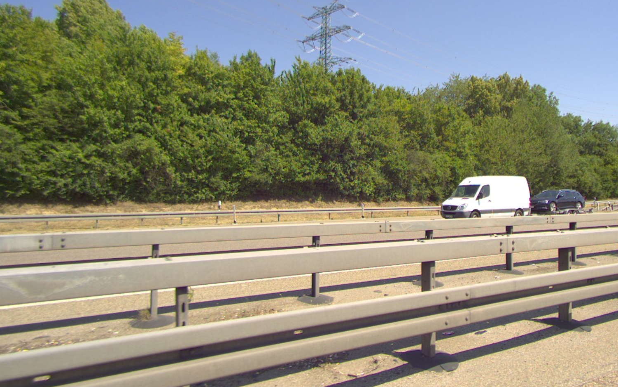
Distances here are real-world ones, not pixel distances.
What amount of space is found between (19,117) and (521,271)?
26264 millimetres

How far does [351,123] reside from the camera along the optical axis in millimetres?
33158

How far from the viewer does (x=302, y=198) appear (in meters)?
32.7

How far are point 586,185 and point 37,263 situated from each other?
73.6 meters

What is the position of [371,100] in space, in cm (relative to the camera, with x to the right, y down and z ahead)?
(622, -886, 3948)

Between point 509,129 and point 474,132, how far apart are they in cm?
514

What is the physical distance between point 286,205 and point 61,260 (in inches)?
872

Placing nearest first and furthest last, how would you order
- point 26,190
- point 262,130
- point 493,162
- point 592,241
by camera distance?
point 592,241
point 26,190
point 262,130
point 493,162

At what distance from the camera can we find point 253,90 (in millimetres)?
32909

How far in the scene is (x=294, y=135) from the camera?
32.7 meters

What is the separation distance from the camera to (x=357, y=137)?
35.7m

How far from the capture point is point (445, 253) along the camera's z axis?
3.44 metres

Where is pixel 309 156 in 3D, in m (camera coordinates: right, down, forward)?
(0.08, -2.85, 32.27)

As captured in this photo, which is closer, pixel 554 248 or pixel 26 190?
pixel 554 248

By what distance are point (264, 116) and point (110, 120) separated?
1204 cm

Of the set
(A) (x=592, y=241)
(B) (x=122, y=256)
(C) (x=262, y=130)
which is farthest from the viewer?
(C) (x=262, y=130)

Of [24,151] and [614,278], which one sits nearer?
[614,278]

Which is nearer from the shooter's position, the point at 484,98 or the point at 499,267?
the point at 499,267

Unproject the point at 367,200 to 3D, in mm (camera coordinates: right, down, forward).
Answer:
(5368, 635, 36380)

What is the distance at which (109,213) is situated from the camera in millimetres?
21493

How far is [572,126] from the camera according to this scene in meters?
72.0

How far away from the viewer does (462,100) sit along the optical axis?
5915cm

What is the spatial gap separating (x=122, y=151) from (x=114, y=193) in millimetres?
2486
